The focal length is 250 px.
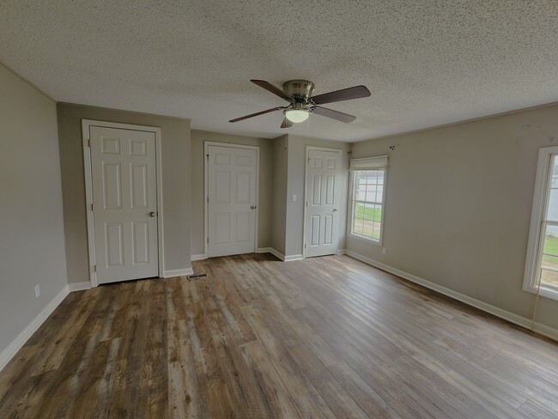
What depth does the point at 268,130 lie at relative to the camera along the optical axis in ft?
13.7

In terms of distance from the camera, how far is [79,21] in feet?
4.72

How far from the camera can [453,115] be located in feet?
9.77

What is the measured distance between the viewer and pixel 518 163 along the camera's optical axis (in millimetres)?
2725

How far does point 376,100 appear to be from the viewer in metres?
2.56

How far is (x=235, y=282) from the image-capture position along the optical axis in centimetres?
363

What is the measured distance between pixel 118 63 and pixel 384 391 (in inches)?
122

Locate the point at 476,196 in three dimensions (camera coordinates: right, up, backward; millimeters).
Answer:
(2436, 164, -3102)

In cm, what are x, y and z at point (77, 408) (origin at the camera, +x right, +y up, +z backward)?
(-125, -123, -156)

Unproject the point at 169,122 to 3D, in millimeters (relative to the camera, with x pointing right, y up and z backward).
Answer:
(-1516, 1206, -3488)

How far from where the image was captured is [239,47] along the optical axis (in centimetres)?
166

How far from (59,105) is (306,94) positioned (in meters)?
2.93

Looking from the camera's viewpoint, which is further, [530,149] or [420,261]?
[420,261]

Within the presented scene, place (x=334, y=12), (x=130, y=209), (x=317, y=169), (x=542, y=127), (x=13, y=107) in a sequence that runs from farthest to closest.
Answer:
1. (x=317, y=169)
2. (x=130, y=209)
3. (x=542, y=127)
4. (x=13, y=107)
5. (x=334, y=12)

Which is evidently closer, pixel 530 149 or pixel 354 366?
pixel 354 366

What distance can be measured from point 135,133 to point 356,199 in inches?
155

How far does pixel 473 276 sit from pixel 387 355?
72.7 inches

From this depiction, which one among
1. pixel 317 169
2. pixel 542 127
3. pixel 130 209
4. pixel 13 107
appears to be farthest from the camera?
pixel 317 169

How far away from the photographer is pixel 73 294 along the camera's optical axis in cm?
310

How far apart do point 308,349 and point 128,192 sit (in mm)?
2930

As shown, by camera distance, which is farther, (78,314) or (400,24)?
(78,314)

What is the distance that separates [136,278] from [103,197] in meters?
1.18

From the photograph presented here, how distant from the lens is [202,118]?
3.49m
